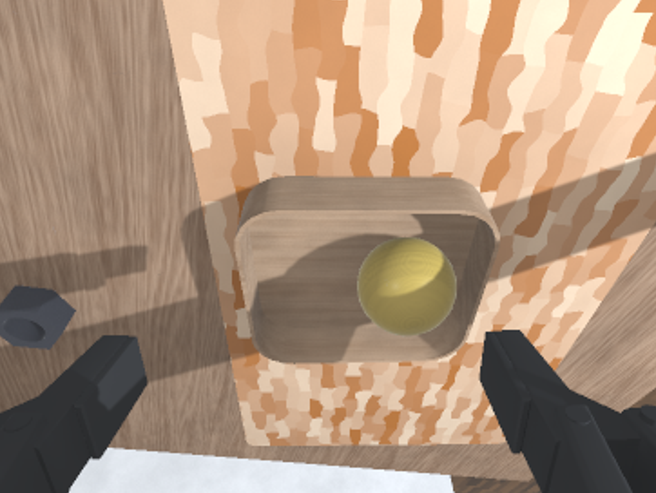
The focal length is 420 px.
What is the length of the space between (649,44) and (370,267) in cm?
16.7

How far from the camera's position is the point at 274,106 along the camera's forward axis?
8.02 inches

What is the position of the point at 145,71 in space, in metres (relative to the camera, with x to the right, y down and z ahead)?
(-0.082, -0.080, 0.194)

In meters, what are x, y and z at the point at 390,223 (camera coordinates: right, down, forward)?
(0.038, -0.013, 0.246)

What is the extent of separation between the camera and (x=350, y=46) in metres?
0.186

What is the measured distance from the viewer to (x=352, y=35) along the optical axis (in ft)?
0.601

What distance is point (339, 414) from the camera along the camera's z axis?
39.5cm

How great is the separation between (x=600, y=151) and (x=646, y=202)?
0.053 metres

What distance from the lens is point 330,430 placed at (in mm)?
416

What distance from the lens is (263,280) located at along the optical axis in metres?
0.276

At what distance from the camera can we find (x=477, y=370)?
351 mm

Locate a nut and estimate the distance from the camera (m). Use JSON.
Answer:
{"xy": [35, 309], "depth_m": 0.271}

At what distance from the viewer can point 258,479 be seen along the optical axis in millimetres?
634

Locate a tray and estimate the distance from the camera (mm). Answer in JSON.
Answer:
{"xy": [332, 251], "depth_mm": 260}

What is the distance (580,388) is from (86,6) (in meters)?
0.449

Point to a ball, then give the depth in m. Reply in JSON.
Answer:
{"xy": [406, 287], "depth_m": 0.212}
